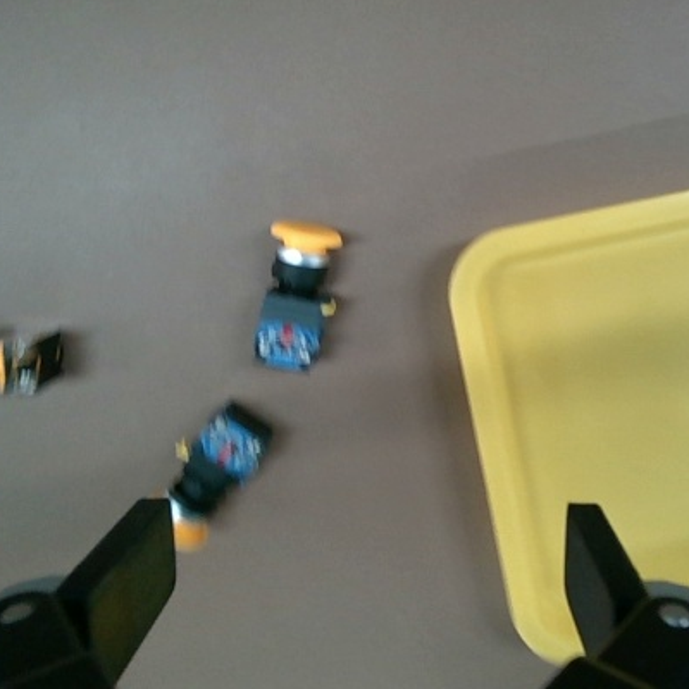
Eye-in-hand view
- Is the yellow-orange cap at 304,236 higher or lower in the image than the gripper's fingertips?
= higher
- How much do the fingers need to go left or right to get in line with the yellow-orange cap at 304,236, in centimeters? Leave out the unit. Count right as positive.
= -4.9
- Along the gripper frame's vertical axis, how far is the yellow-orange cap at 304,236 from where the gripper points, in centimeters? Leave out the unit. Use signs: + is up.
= 5.9
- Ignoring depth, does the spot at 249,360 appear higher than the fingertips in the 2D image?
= yes
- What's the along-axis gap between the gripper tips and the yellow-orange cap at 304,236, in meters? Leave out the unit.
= 0.199
